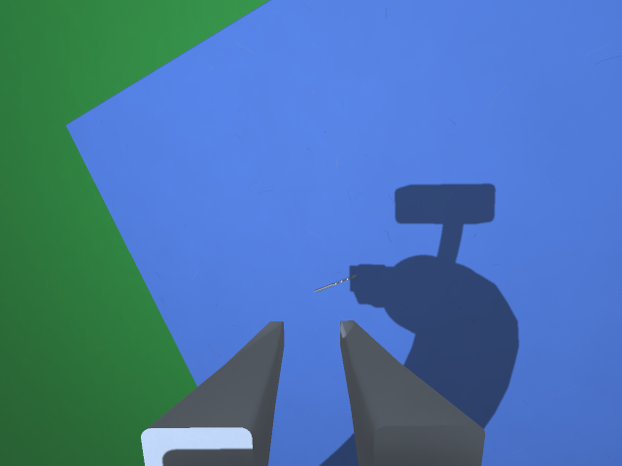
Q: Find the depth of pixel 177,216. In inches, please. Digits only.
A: 13.8
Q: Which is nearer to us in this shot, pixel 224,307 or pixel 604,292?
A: pixel 604,292
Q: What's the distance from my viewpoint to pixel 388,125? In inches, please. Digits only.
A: 10.7
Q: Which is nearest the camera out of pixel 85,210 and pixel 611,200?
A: pixel 611,200
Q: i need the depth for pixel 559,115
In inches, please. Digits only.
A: 9.5
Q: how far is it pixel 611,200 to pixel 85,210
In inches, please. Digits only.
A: 75.3
